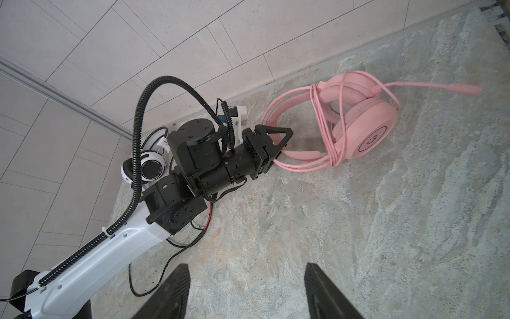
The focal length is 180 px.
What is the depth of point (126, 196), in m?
0.720
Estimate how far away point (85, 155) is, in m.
0.735
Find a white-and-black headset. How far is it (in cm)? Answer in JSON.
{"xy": [153, 161], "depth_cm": 58.8}
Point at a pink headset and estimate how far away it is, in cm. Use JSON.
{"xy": [353, 132], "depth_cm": 25.5}
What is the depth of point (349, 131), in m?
0.258
